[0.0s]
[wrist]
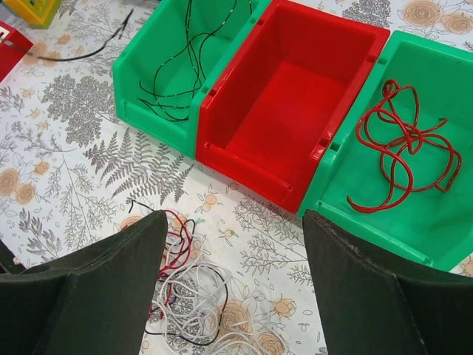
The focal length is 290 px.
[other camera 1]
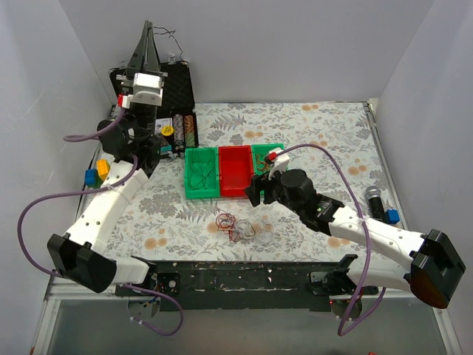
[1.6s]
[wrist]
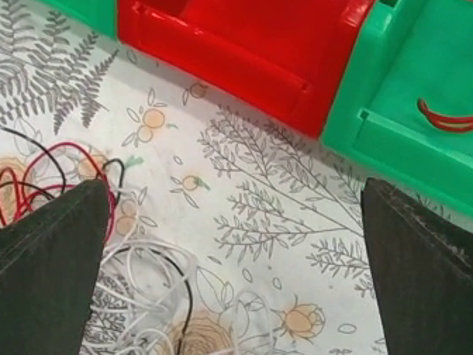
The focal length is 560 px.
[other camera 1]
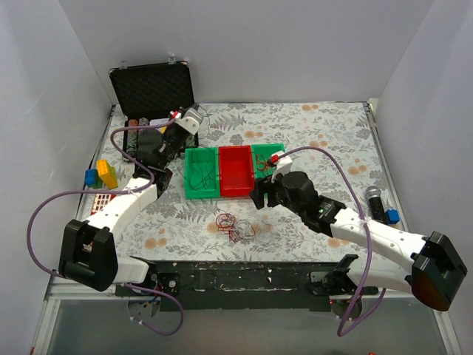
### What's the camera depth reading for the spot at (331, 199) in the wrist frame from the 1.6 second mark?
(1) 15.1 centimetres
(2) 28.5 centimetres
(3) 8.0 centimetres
2

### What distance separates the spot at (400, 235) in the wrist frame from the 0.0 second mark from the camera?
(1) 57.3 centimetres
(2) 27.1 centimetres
2

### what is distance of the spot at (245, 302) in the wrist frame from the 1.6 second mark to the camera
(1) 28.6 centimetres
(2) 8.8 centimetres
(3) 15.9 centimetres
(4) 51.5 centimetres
1

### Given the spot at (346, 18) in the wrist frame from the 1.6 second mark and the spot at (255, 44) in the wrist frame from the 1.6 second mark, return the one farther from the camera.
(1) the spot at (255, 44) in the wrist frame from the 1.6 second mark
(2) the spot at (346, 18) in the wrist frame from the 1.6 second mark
1

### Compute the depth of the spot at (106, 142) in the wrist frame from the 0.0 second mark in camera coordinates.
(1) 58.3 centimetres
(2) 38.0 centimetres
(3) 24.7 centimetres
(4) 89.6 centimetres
2

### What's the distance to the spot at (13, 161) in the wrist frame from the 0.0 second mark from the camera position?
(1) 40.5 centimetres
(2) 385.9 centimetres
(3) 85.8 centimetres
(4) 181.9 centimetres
1

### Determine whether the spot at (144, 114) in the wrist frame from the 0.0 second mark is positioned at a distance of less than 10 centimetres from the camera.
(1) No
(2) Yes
1

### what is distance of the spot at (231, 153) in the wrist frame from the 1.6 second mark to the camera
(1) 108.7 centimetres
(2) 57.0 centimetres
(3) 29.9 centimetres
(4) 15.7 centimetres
3

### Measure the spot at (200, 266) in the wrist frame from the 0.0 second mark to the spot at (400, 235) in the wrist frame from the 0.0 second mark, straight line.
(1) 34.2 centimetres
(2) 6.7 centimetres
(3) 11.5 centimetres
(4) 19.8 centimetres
4

